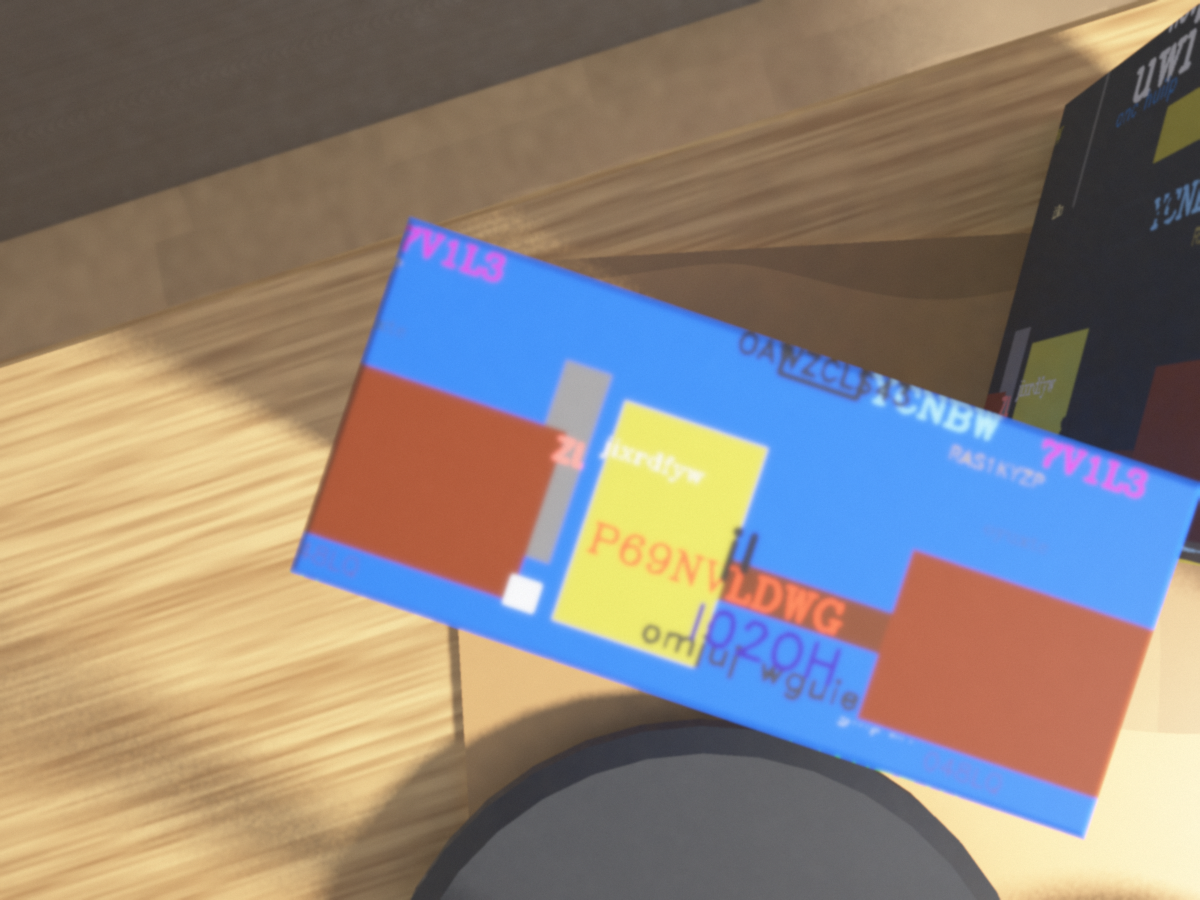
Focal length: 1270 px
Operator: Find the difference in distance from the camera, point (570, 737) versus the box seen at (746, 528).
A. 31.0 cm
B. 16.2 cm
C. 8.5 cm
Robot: B
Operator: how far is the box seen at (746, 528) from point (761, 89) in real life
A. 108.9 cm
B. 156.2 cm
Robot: A
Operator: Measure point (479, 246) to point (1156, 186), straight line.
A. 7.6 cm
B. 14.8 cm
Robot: B
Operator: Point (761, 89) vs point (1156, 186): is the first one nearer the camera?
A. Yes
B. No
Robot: B
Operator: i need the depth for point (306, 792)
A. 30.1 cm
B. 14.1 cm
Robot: A
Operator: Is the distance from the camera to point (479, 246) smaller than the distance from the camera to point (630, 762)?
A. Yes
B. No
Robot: A
